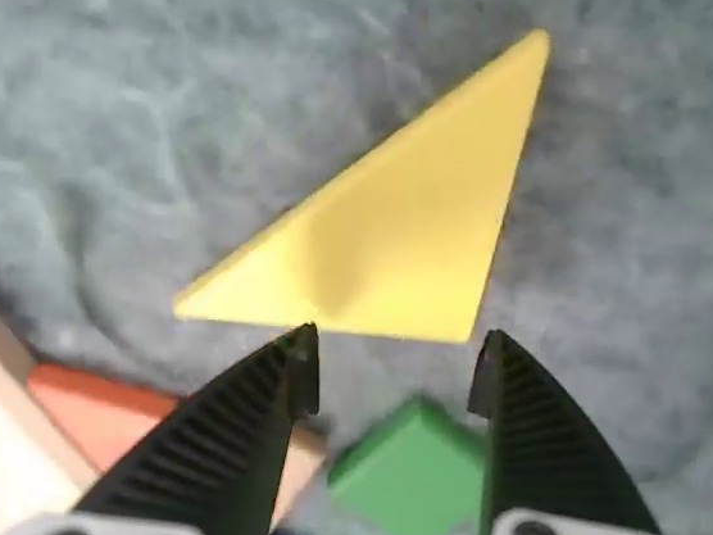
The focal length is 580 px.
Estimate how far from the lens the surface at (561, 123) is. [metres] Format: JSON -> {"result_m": 0.120}
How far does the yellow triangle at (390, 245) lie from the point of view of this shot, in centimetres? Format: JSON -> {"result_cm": 12.7}
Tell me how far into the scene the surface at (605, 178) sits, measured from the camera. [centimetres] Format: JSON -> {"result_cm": 12.5}
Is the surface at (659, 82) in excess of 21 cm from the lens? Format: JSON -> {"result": false}
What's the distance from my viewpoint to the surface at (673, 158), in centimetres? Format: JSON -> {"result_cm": 12.3}
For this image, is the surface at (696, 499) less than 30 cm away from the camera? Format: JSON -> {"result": true}
